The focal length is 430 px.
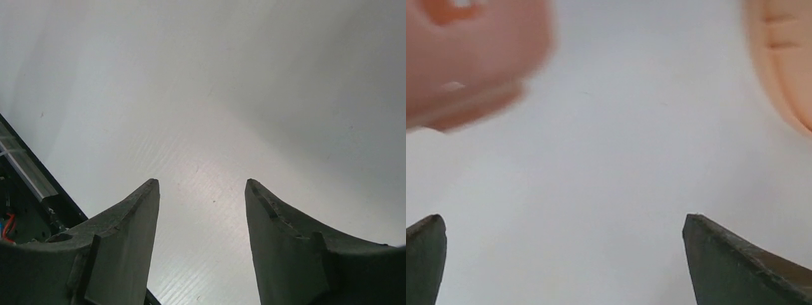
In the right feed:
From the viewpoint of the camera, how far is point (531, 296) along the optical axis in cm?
26.6

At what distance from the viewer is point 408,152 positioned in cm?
22.4

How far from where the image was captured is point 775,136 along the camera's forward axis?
0.339m

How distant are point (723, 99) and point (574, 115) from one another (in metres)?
0.113

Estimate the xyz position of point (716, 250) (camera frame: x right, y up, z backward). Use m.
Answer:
(0.029, -0.027, -0.119)

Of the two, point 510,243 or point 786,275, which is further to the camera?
point 510,243

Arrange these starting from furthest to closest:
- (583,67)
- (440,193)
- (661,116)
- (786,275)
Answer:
1. (661,116)
2. (583,67)
3. (440,193)
4. (786,275)

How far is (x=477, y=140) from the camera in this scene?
0.240 meters

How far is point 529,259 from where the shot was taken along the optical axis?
0.262 m

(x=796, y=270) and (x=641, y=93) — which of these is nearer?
(x=796, y=270)

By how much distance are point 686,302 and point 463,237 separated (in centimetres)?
17.3

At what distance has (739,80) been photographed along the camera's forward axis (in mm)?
318

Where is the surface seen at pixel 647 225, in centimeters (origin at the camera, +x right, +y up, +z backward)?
(2.6, -5.0, -29.8)

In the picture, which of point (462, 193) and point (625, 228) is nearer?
point (462, 193)

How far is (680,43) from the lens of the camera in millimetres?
292

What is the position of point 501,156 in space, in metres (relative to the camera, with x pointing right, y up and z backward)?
(-0.063, -0.002, -0.247)

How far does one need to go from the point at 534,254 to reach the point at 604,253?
0.161 feet

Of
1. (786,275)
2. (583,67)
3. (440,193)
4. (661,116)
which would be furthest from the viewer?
(661,116)

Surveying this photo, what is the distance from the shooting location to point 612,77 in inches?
10.74

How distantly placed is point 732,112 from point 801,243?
0.134 metres

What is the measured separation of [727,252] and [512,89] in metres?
0.172

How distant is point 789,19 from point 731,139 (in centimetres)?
8.7

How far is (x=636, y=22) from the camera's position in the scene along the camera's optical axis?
27.6 centimetres
